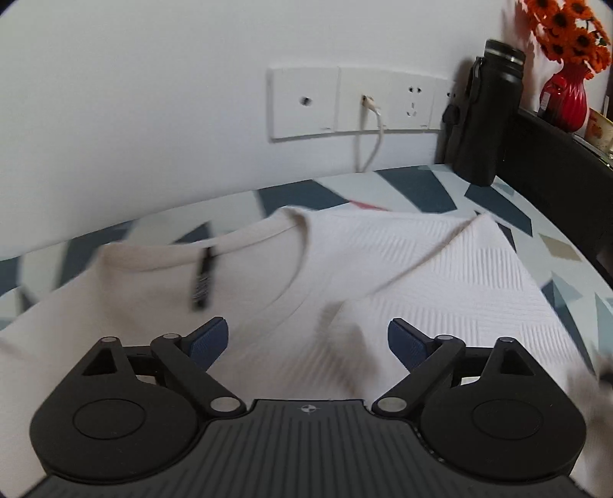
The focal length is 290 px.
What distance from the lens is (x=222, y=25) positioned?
0.731 feet

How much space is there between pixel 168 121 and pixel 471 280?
37.3 centimetres

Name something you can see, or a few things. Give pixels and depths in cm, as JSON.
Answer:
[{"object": "white shirt", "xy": [402, 268], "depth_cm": 26.6}]

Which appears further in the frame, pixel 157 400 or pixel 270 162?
pixel 270 162

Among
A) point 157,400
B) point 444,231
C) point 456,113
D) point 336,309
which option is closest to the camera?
point 157,400

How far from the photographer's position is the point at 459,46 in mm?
325

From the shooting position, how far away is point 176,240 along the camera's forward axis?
29.1 centimetres

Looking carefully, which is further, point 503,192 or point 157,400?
point 503,192

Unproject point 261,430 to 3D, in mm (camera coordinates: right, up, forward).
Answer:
(-10, -38, 52)

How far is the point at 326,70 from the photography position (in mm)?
302

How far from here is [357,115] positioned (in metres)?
0.358

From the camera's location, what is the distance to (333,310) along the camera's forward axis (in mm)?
229

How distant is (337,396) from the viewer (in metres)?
0.177

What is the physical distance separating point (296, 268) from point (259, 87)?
0.214 m

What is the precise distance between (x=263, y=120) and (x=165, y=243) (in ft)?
0.607

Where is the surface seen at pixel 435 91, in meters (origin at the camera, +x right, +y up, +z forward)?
(0.203, 0.257, 0.368)

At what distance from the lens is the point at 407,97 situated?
0.362m

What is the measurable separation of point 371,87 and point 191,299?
34.1 cm
